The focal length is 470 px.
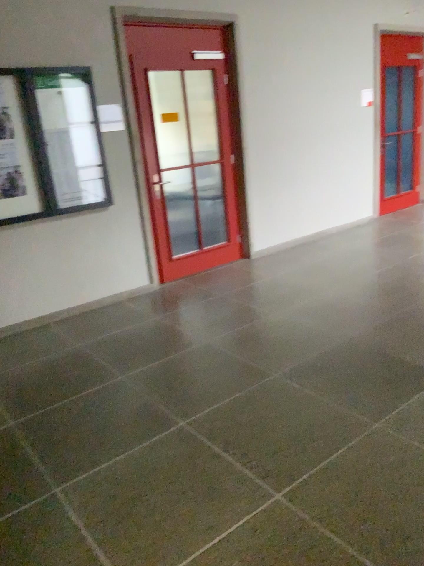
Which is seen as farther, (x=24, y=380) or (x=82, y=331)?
(x=82, y=331)

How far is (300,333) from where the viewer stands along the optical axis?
11.1 feet

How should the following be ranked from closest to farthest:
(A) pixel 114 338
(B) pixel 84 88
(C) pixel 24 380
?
1. (C) pixel 24 380
2. (A) pixel 114 338
3. (B) pixel 84 88

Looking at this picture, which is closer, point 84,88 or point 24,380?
point 24,380

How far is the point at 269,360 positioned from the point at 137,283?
1941mm

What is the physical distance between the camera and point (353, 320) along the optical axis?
11.6 ft

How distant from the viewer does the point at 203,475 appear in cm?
207

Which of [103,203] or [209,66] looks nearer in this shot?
[103,203]

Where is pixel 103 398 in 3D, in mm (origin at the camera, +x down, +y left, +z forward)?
(710, 629, 2764)

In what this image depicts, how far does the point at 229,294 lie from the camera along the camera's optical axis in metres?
4.30

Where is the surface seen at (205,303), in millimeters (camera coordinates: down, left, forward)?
(229, 50, 4141)

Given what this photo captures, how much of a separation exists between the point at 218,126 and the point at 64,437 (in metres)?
3.55

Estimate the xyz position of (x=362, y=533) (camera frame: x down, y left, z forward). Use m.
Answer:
(0.93, -0.55, 1.72)

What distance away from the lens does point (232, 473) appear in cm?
207

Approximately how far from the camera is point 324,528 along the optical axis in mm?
1746

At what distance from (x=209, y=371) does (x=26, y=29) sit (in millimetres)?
2879

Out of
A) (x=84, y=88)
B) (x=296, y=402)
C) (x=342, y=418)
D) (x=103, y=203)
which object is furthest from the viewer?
(x=103, y=203)

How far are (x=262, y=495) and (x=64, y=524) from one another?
0.81 meters

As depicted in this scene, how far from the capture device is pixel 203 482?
6.67 feet

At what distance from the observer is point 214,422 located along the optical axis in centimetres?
244

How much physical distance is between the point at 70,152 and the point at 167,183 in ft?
3.50

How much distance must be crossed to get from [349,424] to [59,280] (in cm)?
274

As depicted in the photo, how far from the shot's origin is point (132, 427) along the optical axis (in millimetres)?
2465
